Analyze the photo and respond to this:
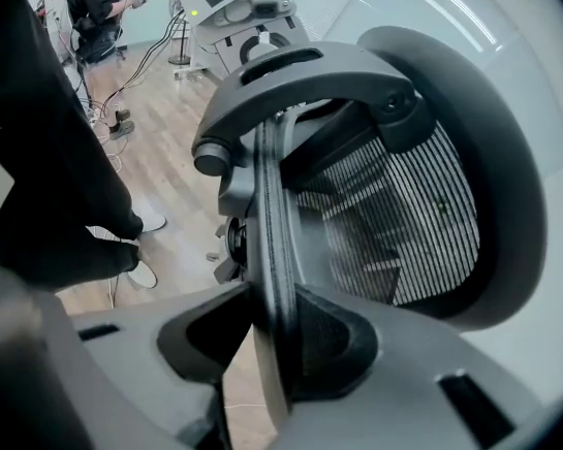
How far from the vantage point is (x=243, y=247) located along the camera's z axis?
15.70 inches

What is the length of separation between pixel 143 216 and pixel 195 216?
0.385 m

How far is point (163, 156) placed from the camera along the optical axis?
1.060 metres

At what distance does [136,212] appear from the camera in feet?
2.834

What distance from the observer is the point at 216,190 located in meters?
1.186

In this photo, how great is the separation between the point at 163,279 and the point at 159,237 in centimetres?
27.5

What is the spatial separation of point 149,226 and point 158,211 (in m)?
0.136

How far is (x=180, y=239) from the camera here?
0.959 m

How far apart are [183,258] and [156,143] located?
3.467 feet

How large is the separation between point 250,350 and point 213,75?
3371 millimetres

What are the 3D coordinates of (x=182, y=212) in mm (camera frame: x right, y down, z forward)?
(-721, -82, 1018)

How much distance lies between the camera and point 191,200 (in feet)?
3.520

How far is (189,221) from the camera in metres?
1.024

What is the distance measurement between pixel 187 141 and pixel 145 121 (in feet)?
1.873

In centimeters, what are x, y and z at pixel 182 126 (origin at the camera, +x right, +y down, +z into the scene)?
(-100.1, -96.8, 121.7)

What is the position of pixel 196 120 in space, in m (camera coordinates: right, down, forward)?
(-0.906, -1.096, 1.312)

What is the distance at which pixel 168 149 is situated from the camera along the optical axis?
109.8cm

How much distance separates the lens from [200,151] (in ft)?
0.347
